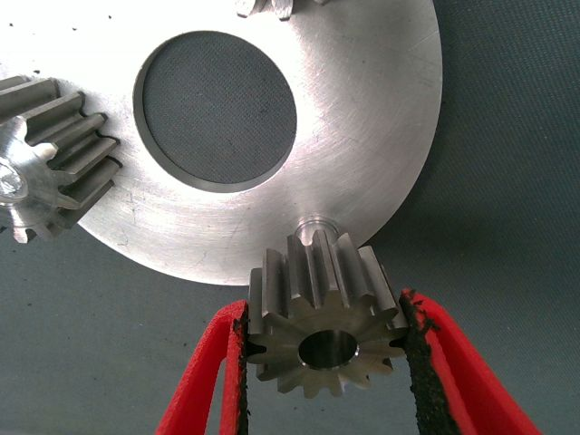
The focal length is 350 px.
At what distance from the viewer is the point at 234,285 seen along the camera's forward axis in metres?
0.15

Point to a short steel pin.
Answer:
(315, 223)

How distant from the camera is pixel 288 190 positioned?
0.397 feet

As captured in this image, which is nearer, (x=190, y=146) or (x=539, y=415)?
(x=190, y=146)

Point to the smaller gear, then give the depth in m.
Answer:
(323, 331), 0.092 m

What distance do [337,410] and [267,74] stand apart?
0.608 ft

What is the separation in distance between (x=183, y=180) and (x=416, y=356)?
0.294 feet

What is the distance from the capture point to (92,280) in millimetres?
151

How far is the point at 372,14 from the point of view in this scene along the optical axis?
0.307 feet

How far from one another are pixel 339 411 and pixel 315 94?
18.0 cm

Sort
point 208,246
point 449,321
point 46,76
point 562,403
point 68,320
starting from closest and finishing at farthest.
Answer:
point 449,321
point 46,76
point 208,246
point 68,320
point 562,403

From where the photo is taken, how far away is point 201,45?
10.2 cm

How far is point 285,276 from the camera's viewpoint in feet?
0.29

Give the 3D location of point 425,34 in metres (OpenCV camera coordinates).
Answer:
(0.036, -0.050, 0.096)

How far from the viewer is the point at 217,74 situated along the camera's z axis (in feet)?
0.35

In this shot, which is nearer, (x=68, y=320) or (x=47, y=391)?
(x=68, y=320)

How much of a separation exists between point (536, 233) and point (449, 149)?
0.181 ft

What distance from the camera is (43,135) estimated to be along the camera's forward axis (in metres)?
0.09

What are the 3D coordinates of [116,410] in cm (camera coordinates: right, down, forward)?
(-10.6, 11.7, 20.4)
